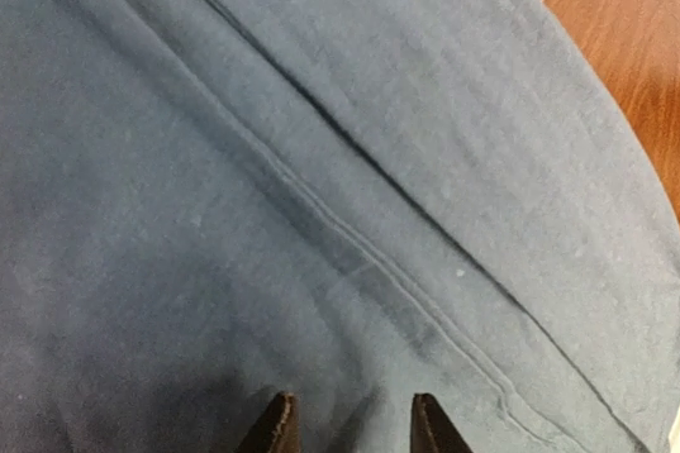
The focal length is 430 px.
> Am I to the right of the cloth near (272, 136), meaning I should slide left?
yes
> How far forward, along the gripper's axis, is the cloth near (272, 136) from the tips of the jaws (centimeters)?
4.4
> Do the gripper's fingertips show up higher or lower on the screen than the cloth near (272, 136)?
lower
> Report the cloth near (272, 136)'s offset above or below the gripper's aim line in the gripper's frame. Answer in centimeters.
up by 5.5
